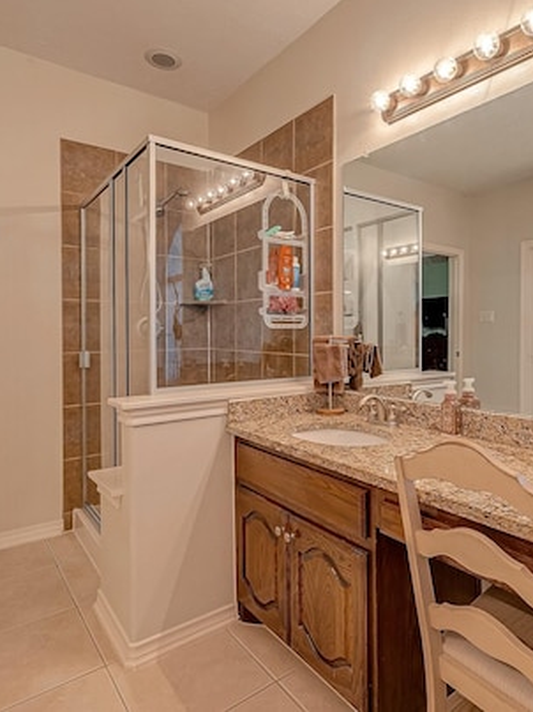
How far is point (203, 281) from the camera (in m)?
2.270
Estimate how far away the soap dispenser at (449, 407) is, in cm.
167.2
